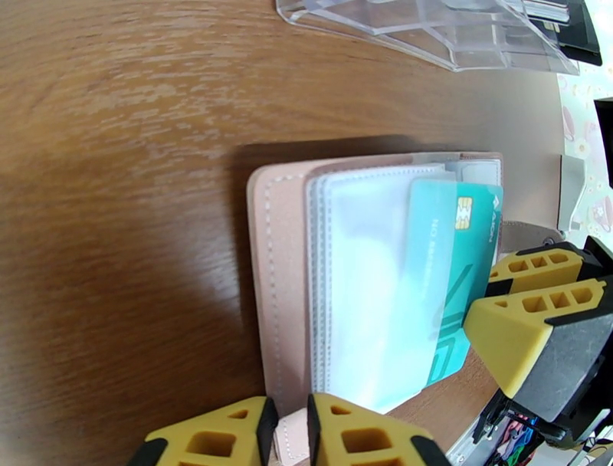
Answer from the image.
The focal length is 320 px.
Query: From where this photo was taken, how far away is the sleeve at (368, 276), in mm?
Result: 86 mm.
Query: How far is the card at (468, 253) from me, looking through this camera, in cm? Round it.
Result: Somewhere near 10 cm.
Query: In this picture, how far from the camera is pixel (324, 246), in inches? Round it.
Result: Looks like 3 in.
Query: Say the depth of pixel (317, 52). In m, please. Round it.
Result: Depth: 0.08 m.
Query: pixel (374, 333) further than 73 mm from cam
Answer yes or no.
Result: Yes.
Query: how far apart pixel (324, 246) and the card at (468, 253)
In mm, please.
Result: I get 62 mm.
